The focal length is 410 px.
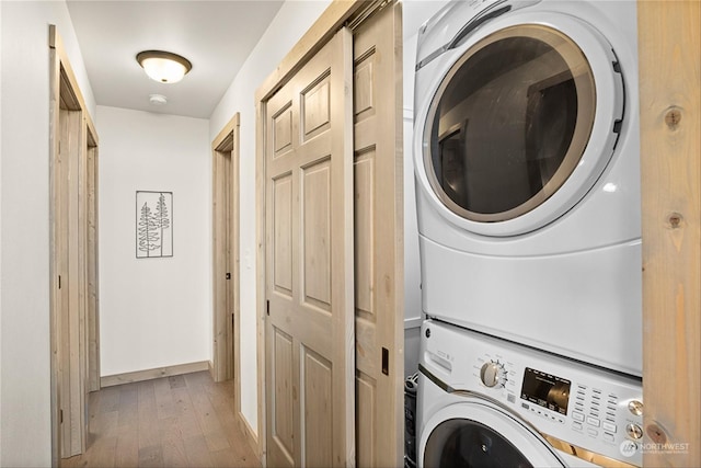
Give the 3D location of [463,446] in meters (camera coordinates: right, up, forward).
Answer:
(0.26, -0.49, 0.94)

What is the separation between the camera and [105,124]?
369 centimetres

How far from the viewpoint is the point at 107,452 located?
2582 mm

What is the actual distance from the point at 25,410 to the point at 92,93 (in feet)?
9.23

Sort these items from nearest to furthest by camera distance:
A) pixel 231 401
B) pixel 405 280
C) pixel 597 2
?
pixel 597 2 < pixel 405 280 < pixel 231 401

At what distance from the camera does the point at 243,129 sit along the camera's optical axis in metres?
2.80

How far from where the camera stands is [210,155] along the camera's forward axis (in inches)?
156

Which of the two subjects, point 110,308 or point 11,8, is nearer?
point 11,8

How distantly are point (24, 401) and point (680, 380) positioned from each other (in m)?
1.70

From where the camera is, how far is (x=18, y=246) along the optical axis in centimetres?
127

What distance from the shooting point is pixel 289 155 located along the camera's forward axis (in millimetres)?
1934

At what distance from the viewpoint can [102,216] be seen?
3.71 m

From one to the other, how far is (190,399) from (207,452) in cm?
92

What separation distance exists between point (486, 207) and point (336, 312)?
78cm

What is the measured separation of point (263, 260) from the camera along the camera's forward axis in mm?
2289

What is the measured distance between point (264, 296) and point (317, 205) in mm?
845

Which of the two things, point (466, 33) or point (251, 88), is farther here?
point (251, 88)

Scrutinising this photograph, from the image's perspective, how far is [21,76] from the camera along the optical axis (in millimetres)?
1321

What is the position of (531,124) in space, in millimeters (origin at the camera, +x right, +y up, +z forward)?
(342, 207, 778)

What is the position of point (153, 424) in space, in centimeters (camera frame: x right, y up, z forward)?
(-140, -135, 292)

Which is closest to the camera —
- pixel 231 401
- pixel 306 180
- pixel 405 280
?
pixel 405 280

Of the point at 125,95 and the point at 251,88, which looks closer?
the point at 251,88

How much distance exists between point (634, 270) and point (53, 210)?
1950mm
